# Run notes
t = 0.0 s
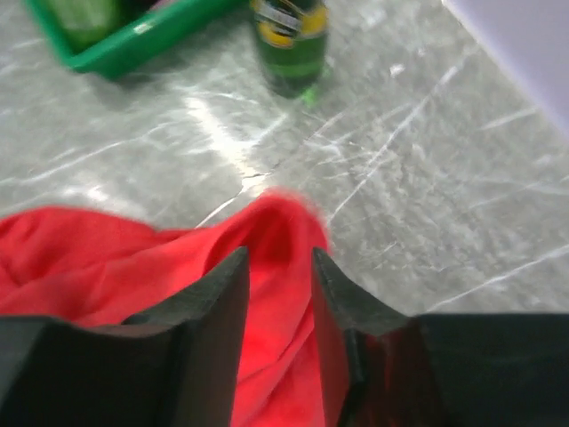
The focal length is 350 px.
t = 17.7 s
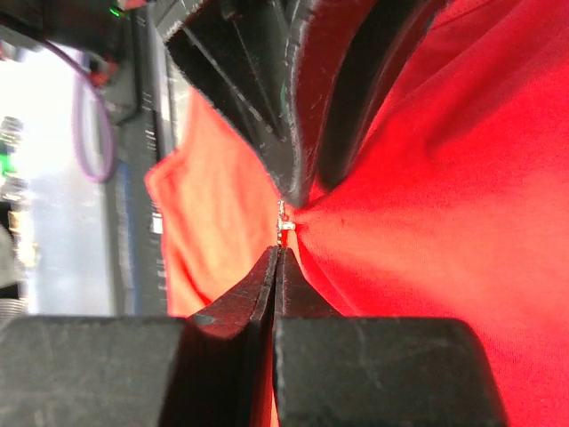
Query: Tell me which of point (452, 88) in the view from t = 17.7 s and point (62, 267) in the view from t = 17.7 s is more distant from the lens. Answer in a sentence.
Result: Comparing point (62, 267) in the view from t = 17.7 s and point (452, 88) in the view from t = 17.7 s, the more distant object is point (62, 267) in the view from t = 17.7 s.
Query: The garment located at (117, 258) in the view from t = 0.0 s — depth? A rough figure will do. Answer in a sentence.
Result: From where the picture was taken, the garment located at (117, 258) in the view from t = 0.0 s is about 33 cm away.
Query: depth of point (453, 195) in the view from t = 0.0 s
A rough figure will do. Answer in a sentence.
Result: The depth at point (453, 195) in the view from t = 0.0 s is 36 cm.
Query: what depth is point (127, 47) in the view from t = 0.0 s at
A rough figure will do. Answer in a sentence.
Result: Relative to the camera, point (127, 47) in the view from t = 0.0 s sits at a depth of 32 cm.
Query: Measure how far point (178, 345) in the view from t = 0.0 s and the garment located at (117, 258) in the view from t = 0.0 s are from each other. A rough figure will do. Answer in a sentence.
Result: From point (178, 345) in the view from t = 0.0 s to the garment located at (117, 258) in the view from t = 0.0 s it is 31 cm.
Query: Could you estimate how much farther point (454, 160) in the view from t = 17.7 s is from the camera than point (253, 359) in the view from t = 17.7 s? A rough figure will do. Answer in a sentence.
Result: Point (454, 160) in the view from t = 17.7 s is more remote from the camera than point (253, 359) in the view from t = 17.7 s by 10 cm.
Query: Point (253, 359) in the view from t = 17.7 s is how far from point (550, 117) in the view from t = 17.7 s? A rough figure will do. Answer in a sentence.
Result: The segment joining point (550, 117) in the view from t = 17.7 s and point (253, 359) in the view from t = 17.7 s has a length of 15 cm.
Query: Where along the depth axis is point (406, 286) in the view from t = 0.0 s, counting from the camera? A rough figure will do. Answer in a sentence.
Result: From where the picture was taken, point (406, 286) in the view from t = 0.0 s is about 35 cm away.
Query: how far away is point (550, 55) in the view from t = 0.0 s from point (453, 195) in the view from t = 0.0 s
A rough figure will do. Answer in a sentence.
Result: Going straight from point (453, 195) in the view from t = 0.0 s to point (550, 55) in the view from t = 0.0 s covers 15 cm.
